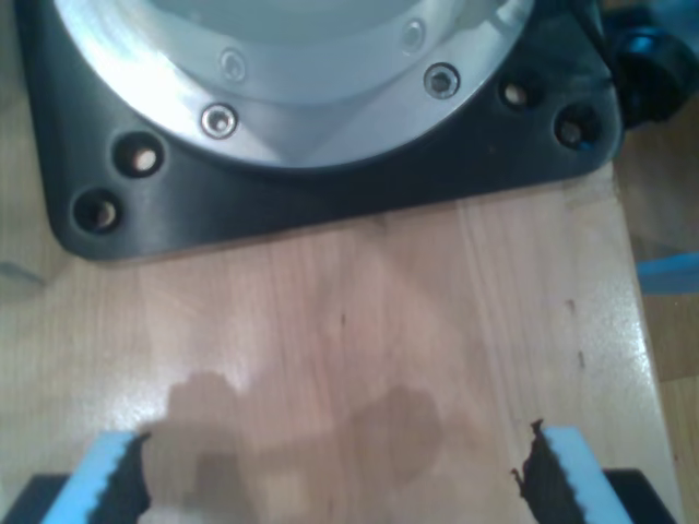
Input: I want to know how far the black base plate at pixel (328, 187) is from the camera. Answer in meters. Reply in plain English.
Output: Seen from the camera, the black base plate at pixel (328, 187) lies at a depth of 0.159m.
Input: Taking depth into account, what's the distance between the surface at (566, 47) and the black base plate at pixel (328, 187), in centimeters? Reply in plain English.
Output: In the real scene, the surface at (566, 47) and the black base plate at pixel (328, 187) are separated by 7.4cm, point to point.
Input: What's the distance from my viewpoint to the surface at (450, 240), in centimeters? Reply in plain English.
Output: The distance between the lens and the surface at (450, 240) is 17.5cm.
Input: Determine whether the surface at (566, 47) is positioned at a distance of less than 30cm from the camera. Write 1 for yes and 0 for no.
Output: 1
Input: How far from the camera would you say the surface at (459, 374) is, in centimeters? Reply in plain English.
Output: In this image, the depth of the surface at (459, 374) is roughly 17.4cm.
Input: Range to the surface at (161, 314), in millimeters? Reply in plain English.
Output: Measured from the camera, the surface at (161, 314) is 172mm away.
